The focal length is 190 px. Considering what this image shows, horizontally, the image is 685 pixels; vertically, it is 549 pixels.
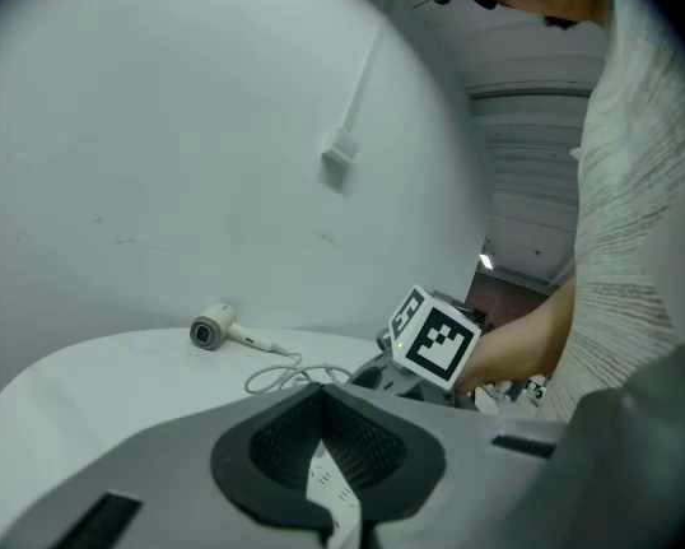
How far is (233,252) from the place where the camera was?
42.1 cm

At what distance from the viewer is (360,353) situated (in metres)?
0.585

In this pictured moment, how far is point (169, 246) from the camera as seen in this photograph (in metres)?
0.321

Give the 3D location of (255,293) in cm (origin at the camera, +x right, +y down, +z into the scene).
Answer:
(-23.2, 4.9, 47.8)

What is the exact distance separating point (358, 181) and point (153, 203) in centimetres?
56.8

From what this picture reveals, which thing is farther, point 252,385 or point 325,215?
point 325,215

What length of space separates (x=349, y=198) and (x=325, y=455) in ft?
2.098

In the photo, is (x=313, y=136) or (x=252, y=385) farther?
(x=313, y=136)

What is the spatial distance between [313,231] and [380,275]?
0.364m

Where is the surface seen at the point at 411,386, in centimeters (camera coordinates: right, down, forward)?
(6.7, 10.3, 15.9)

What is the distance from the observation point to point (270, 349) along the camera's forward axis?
411 mm

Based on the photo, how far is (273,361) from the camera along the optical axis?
1.271ft

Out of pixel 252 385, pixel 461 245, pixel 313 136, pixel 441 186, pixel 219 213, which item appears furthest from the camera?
pixel 461 245

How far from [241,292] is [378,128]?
2.342 feet

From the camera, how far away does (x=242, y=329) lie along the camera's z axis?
1.303 ft

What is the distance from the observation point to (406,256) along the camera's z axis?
2.928ft

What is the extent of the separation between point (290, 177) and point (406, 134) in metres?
0.578

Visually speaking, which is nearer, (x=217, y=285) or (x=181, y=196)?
(x=181, y=196)

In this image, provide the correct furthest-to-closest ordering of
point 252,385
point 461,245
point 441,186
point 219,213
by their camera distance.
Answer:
point 461,245, point 441,186, point 219,213, point 252,385

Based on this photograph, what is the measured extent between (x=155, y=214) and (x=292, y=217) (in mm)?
325

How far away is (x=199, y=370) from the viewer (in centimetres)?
26.1

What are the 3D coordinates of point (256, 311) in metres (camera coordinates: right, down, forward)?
(-0.236, 0.100, 0.488)

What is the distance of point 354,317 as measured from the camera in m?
0.754
